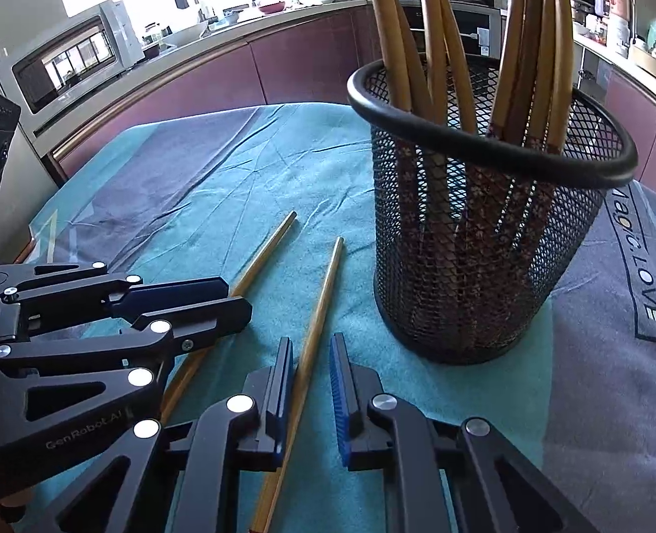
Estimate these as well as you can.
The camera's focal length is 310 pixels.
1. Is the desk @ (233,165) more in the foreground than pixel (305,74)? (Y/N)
Y
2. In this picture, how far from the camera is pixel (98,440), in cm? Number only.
5.2
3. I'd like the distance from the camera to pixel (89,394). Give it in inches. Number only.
2.3
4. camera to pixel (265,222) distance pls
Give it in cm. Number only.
17.3
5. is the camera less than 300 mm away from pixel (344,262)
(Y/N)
Y
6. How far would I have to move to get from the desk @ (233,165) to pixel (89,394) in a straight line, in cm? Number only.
19.9
